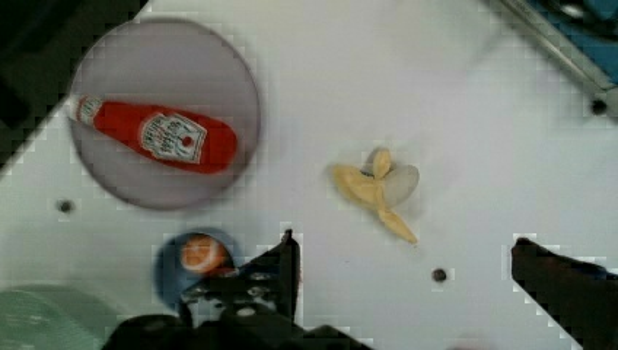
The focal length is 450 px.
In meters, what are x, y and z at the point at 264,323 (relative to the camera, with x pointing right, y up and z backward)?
(-0.011, -0.032, -0.096)

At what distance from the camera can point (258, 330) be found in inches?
3.67

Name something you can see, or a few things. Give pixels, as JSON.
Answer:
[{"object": "banana", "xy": [375, 191]}]

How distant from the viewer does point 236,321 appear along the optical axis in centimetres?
9.6

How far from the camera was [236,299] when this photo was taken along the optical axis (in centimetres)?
10.6

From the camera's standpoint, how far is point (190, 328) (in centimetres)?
9.6

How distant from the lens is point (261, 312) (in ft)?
0.327

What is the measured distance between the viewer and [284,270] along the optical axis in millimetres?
126

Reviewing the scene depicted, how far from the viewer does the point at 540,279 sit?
0.149 meters

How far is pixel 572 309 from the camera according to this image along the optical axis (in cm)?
13.3
